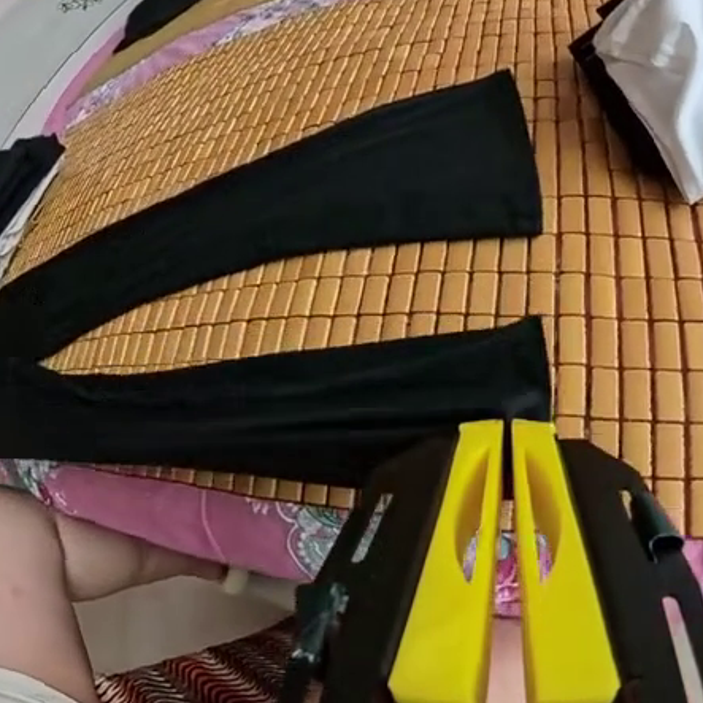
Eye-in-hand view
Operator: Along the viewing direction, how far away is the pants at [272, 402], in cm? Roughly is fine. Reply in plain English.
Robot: Relative to the camera, the pants at [272, 402] sits at a depth of 37 cm.
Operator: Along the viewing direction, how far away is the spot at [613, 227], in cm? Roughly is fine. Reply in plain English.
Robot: Relative to the camera, the spot at [613, 227] sits at a depth of 31 cm.
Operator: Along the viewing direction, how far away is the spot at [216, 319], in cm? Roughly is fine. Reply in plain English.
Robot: Relative to the camera, the spot at [216, 319] sits at a depth of 45 cm.
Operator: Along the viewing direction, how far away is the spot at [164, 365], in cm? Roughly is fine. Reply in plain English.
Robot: Relative to the camera, the spot at [164, 365] sits at a depth of 47 cm.
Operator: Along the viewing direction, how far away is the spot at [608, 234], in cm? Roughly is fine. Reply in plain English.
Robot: Relative to the camera, the spot at [608, 234] sits at a depth of 31 cm.
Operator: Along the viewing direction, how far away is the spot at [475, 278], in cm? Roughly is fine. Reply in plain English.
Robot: Relative to the camera, the spot at [475, 278] sits at a depth of 34 cm.
